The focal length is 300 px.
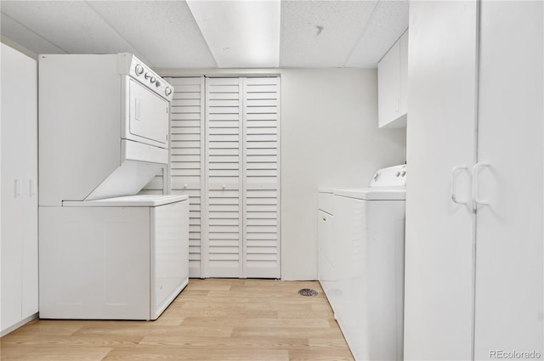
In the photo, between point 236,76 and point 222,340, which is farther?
point 236,76

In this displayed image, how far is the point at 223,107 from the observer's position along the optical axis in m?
3.13

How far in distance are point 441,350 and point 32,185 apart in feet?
8.46

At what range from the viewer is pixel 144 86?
2369mm

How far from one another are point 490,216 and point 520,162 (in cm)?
18

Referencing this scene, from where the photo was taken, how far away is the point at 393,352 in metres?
1.46

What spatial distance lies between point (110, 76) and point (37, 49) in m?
1.10

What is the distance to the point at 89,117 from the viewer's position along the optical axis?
2152 millimetres

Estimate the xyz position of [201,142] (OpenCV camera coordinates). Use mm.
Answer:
(-749, -404, 3129)

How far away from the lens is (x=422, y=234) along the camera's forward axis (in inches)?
46.6

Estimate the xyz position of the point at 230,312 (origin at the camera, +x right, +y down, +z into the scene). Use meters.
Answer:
(-0.32, 1.02, 2.29)

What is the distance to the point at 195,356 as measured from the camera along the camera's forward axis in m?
1.71

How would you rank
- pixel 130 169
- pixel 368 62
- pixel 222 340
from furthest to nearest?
pixel 368 62 → pixel 130 169 → pixel 222 340

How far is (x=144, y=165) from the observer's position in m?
2.53

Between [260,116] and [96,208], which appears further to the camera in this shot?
[260,116]

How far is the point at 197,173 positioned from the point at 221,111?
2.30 feet

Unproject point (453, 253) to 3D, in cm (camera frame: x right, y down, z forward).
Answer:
(60, 24, 97)

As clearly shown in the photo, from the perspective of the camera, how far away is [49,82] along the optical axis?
2133 millimetres

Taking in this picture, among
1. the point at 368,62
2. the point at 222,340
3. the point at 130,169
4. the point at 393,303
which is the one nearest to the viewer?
the point at 393,303

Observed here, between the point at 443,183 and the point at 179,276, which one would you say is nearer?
the point at 443,183

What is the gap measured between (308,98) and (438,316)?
2437mm

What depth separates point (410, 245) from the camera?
1287 millimetres

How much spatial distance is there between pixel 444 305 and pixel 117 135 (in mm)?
2184
